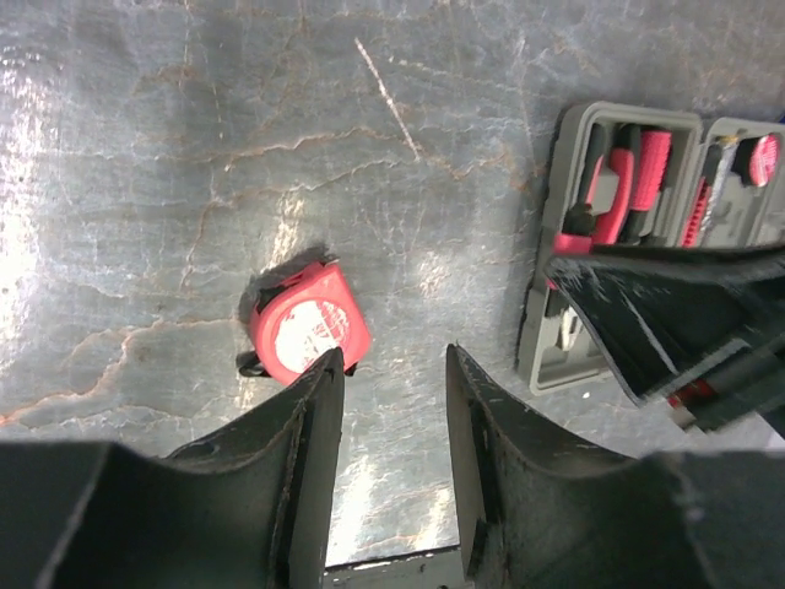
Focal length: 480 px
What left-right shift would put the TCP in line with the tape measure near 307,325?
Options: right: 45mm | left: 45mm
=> left: 45mm
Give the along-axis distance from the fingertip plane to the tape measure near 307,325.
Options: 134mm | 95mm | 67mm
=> 67mm
